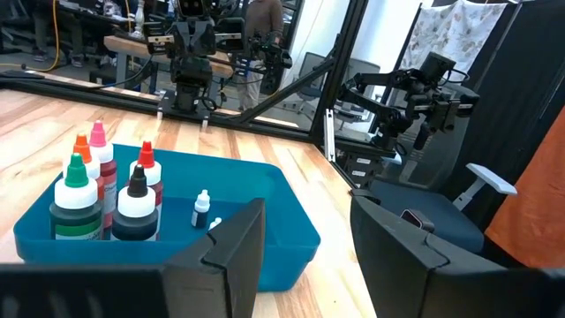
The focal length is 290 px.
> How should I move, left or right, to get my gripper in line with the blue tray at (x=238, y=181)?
left
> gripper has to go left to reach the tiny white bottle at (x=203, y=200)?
yes
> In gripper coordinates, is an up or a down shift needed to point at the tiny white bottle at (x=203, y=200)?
down
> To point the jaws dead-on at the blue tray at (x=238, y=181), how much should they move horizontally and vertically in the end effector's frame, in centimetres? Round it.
8 to the left, 12 down
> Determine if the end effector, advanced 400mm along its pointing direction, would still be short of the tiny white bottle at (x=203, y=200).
no
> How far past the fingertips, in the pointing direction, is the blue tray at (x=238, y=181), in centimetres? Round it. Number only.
30
